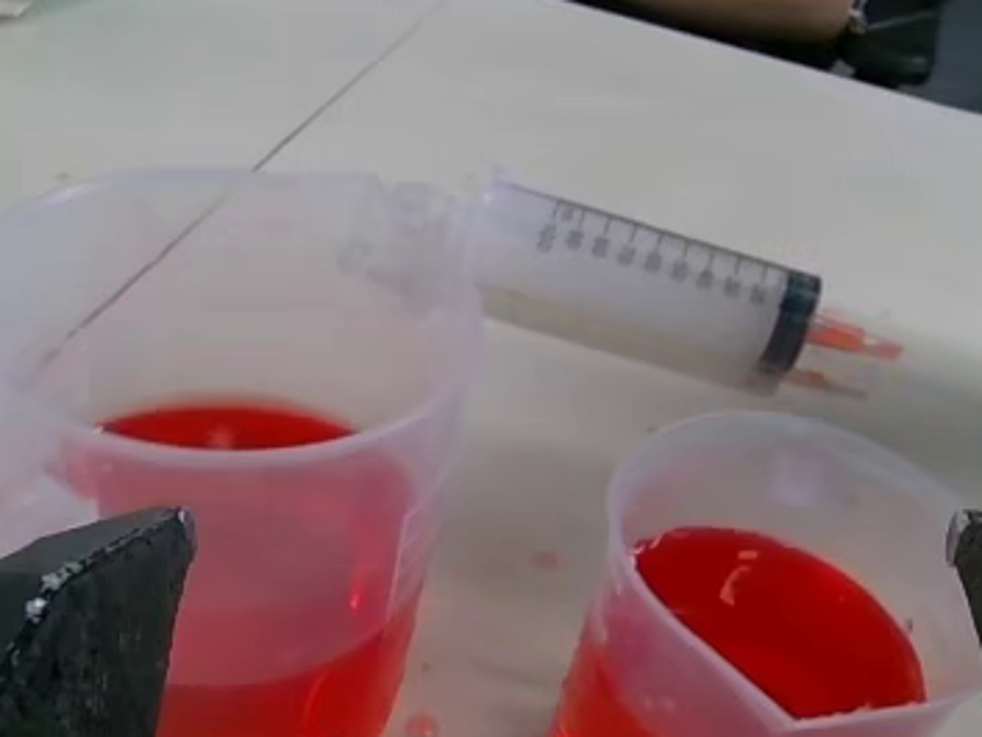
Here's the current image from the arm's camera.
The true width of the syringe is 0.045 meters.
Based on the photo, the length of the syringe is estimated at 0.158 meters.
